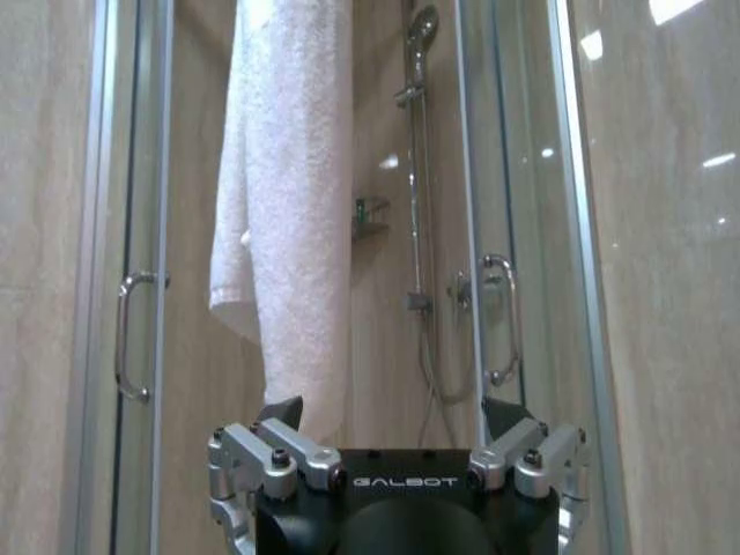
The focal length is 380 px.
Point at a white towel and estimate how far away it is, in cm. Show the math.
Location: (294, 69)
Edges: (249, 220), (350, 219)
Apparent span = sqrt((350 - 249)^2 + (220 - 219)^2) = 101 px
Real span ≈ 10.7 cm
Depth = focal length * real span / apparent span = 380 * 10.7 / 101 = 40.3 cm
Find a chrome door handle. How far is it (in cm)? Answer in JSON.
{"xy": [500, 376], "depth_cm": 53.2}
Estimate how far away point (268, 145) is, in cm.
39.8
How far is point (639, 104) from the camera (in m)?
0.748
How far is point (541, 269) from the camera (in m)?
0.806
